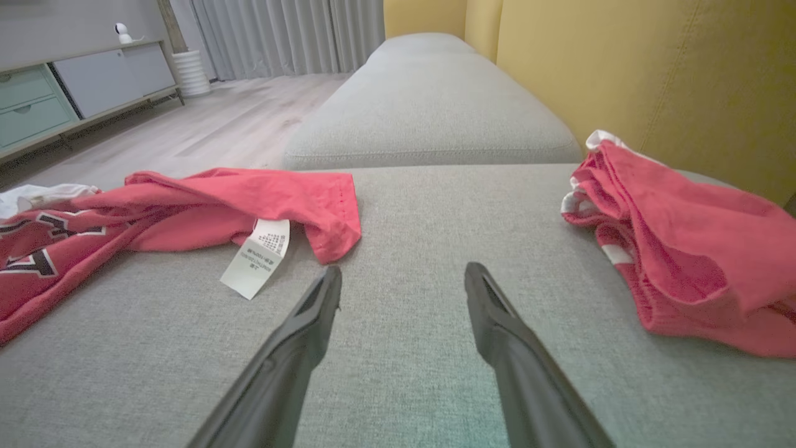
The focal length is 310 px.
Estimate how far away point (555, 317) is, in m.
0.172
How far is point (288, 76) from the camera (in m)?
3.314
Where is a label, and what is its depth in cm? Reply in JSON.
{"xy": [263, 247], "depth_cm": 19.9}
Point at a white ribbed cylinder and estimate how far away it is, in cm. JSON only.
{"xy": [194, 81], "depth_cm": 272.2}
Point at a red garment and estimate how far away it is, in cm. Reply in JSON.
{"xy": [164, 213], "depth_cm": 23.5}
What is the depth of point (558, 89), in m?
0.659
